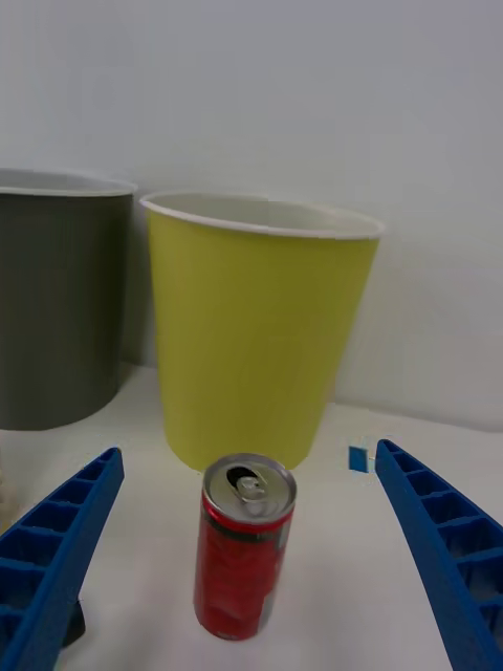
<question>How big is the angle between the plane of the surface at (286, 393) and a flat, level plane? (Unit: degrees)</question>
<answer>86 deg</answer>
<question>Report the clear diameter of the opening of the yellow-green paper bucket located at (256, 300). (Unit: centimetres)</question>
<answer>17.4 cm</answer>
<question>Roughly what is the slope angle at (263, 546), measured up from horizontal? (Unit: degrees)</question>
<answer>90 deg</answer>
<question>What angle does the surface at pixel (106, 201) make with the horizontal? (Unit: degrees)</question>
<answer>79 deg</answer>
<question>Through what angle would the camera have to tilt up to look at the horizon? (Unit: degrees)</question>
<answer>23 deg</answer>
